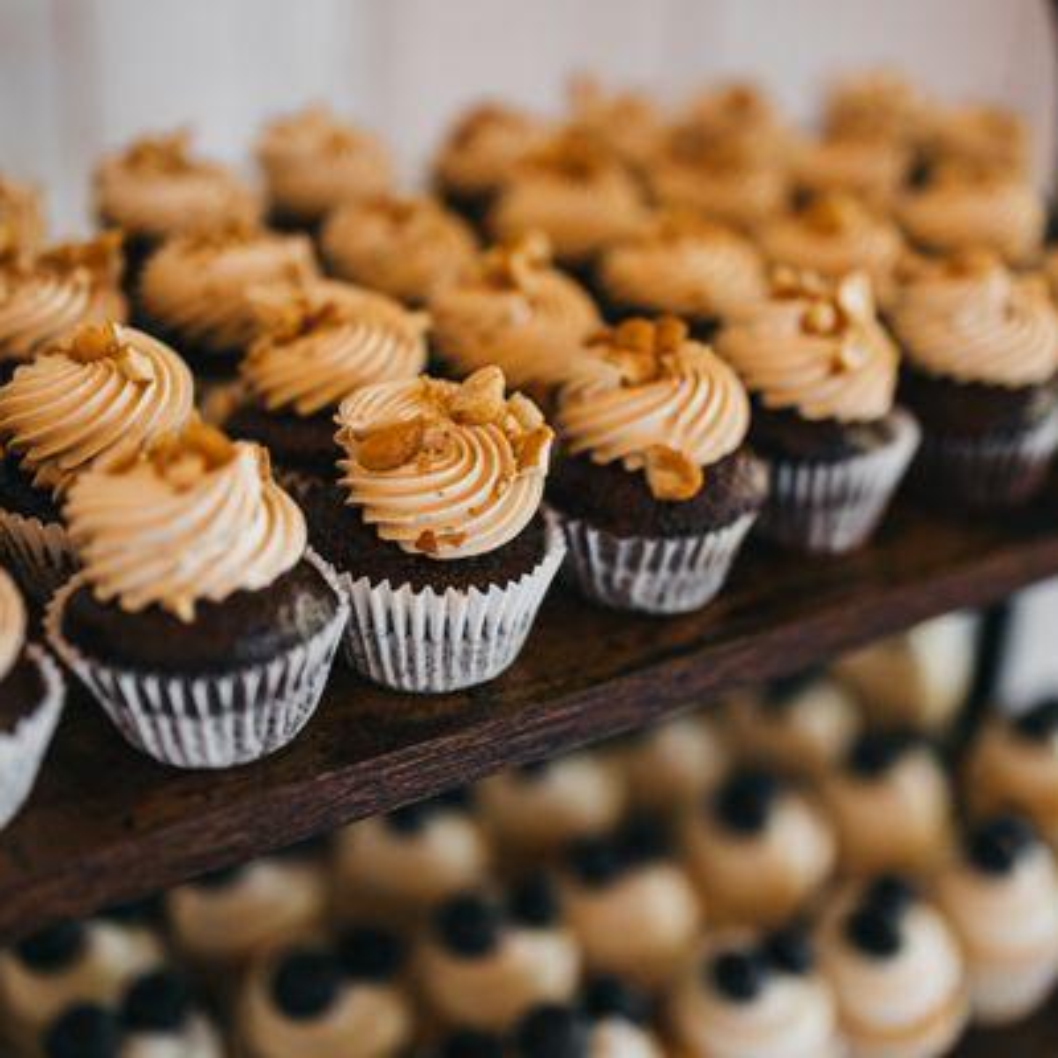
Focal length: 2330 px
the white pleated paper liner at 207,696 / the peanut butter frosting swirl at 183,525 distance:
30 millimeters
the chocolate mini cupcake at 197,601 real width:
48 millimeters
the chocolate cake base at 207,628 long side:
47 millimeters
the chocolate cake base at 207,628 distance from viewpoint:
402 millimeters
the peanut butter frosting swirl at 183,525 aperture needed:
39 millimeters
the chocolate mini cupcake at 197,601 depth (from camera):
402 millimeters
